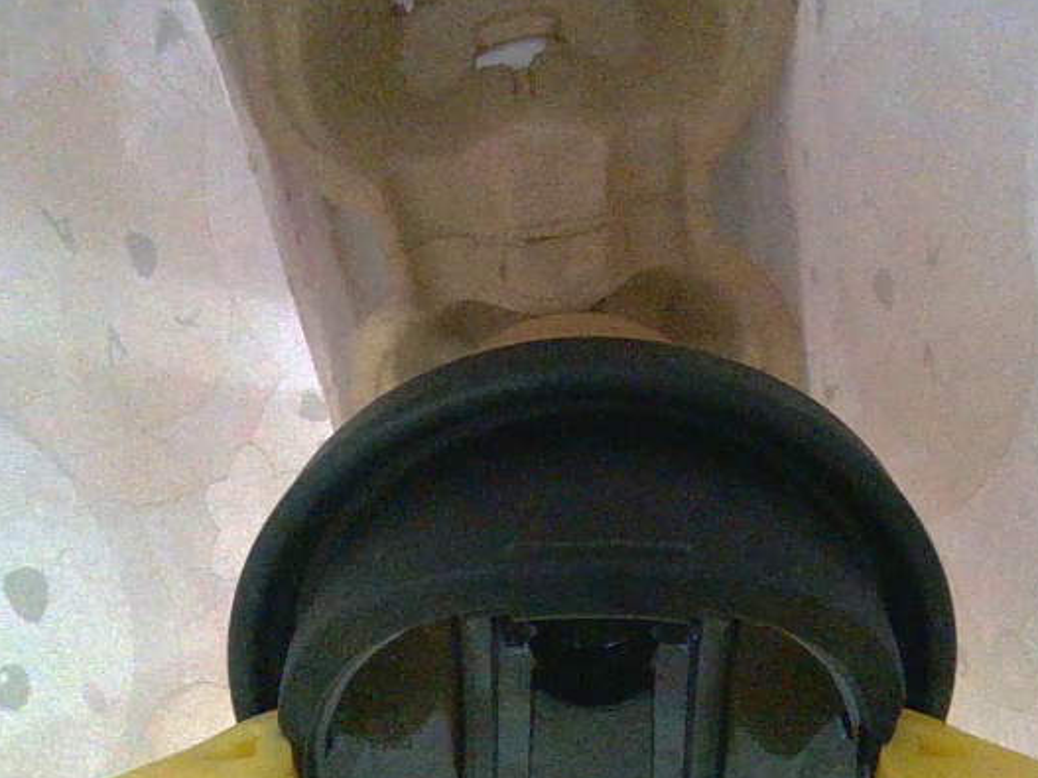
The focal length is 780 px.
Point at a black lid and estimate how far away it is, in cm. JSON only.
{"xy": [593, 615], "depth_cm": 6.7}
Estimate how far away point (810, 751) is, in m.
0.08
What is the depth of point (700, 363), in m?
0.08
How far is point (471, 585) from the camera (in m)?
0.07
